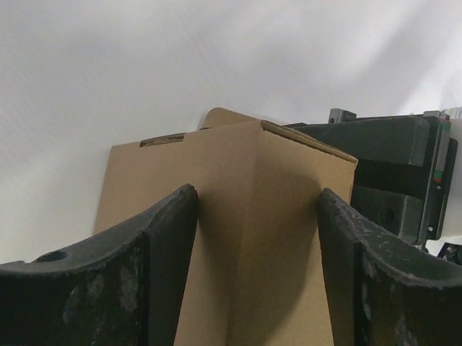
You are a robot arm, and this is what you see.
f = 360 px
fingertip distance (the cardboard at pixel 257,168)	0.028 metres
